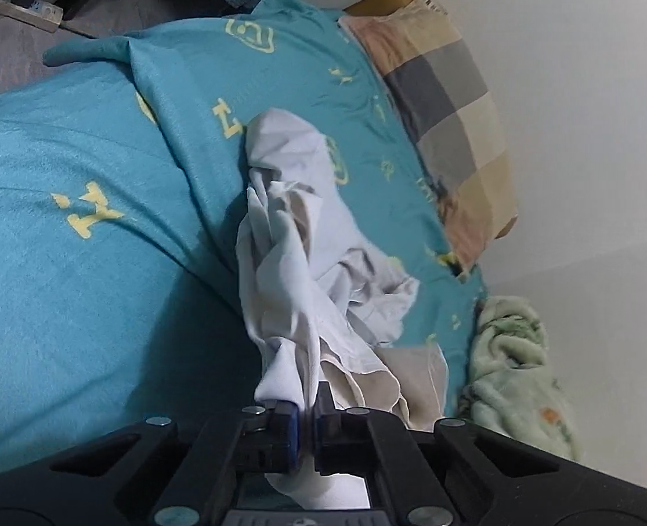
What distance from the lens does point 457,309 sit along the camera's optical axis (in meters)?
0.97

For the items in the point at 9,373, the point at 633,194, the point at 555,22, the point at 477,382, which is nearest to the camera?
the point at 9,373

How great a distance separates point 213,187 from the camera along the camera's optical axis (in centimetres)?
31.9

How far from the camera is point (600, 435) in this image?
890 millimetres

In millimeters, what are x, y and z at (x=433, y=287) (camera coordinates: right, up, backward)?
(225, -48, -863)

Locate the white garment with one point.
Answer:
[301, 255]

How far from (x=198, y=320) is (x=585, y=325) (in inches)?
52.28

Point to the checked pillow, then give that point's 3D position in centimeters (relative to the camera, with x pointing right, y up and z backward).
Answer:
(451, 115), at (32.7, 37.6, -102.5)

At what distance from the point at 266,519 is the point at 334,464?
0.05 metres

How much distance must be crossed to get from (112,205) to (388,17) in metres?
0.99

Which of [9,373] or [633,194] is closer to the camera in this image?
[9,373]

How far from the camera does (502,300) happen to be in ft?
3.59

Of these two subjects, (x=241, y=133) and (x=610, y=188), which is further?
(x=610, y=188)

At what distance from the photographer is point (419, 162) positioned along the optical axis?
0.98m

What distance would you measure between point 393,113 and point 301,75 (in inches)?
16.48

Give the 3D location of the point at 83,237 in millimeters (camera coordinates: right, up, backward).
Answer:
(-139, 17, -224)

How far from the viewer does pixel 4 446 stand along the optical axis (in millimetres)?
149

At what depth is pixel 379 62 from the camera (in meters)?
0.91

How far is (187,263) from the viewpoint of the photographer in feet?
0.94

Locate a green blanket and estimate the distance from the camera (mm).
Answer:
[516,371], 810 mm
